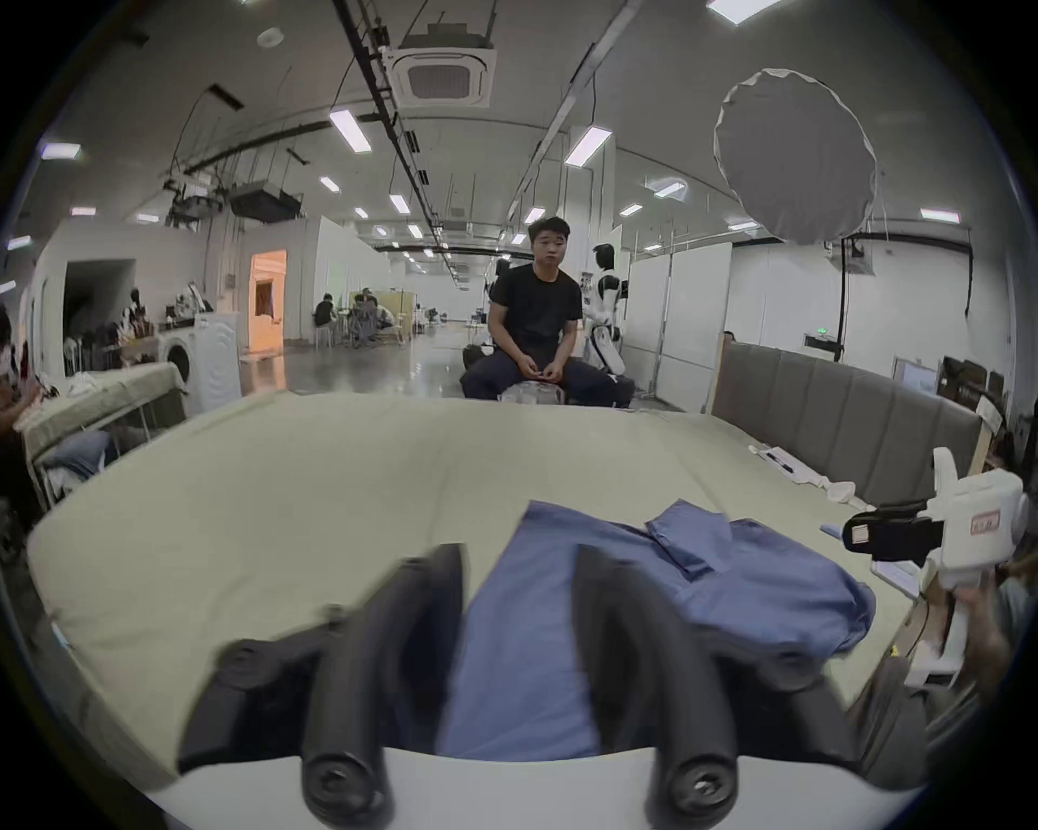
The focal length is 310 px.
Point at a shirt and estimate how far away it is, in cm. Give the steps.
Position in the image: (538, 307)
Edges: (497, 279), (563, 326)
Span in the image = √((563 − 497)² + (326 − 279)²) = 81 px
Actual span ≈ 42.4 cm
Depth = focal length × actual span / span in the image = 310 × 42.4 / 81 = 162.3 cm
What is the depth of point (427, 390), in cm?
315.1
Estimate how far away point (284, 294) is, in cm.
508.1
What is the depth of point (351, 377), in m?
3.510
